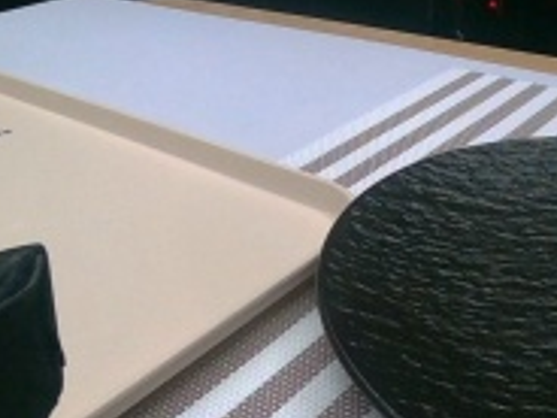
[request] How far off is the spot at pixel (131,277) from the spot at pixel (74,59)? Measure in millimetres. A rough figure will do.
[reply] ~326 mm
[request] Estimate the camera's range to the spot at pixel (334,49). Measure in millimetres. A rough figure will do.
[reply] ~519 mm
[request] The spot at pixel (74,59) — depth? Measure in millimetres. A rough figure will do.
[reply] ~535 mm
